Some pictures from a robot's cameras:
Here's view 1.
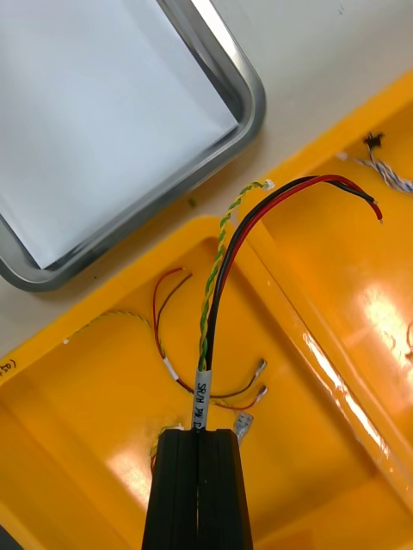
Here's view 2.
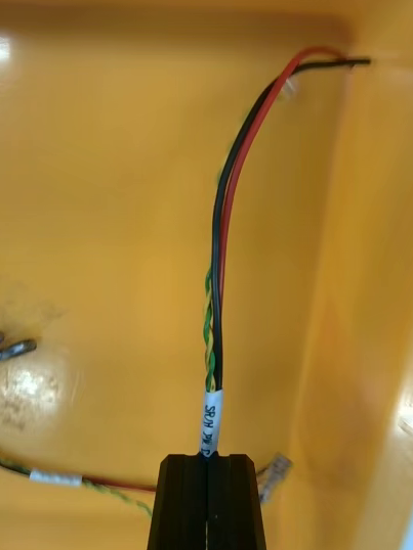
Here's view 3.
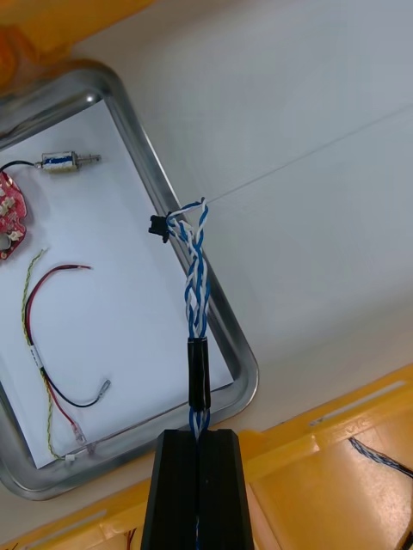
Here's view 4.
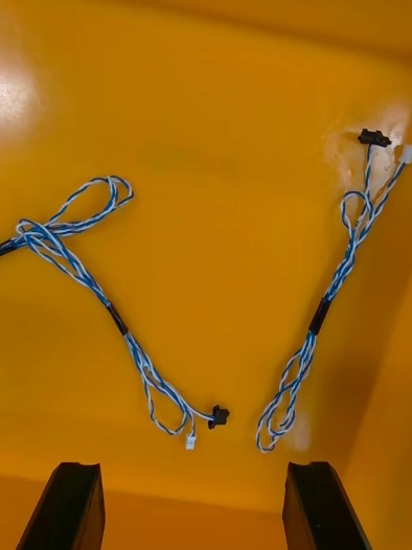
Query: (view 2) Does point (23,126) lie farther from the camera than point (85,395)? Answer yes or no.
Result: No
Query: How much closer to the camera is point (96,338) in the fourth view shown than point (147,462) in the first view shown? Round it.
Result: 12 centimeters
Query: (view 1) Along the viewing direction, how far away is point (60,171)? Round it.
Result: 29 centimeters
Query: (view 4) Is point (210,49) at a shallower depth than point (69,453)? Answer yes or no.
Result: Yes
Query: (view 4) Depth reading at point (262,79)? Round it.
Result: 19 centimeters
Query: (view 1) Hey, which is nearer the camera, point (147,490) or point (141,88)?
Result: Point (141,88)
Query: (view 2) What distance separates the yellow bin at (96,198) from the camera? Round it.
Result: 15 centimeters
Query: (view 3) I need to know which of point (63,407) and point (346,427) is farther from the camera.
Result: Point (63,407)
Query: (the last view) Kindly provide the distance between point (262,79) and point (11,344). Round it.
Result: 19 centimeters
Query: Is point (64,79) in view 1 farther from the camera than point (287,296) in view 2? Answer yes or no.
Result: Yes
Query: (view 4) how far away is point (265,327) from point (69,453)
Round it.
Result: 14 centimeters
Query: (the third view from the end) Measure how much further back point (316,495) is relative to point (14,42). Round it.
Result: 3 centimeters
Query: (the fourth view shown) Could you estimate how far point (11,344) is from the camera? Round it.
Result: 22 centimeters
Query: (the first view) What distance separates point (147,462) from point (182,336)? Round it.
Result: 14 centimeters
